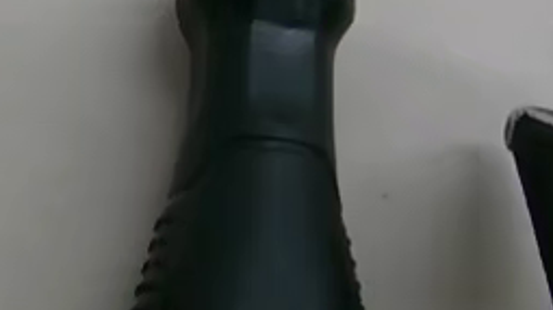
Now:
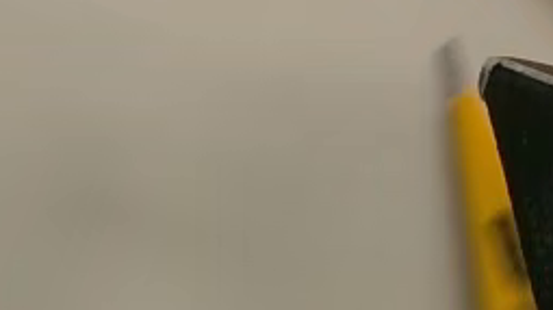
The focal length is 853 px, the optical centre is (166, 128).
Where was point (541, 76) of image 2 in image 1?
on the gripper
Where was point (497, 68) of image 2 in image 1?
on the gripper
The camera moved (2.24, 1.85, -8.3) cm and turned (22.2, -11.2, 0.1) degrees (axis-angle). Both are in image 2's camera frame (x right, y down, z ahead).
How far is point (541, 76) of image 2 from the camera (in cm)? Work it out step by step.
In image 1: it moves with the camera, so can't triangulate
Depth by eye ≈ 8.7 cm
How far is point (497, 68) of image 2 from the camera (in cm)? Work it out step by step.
In image 1: it moves with the camera, so can't triangulate
Depth by eye ≈ 9.7 cm
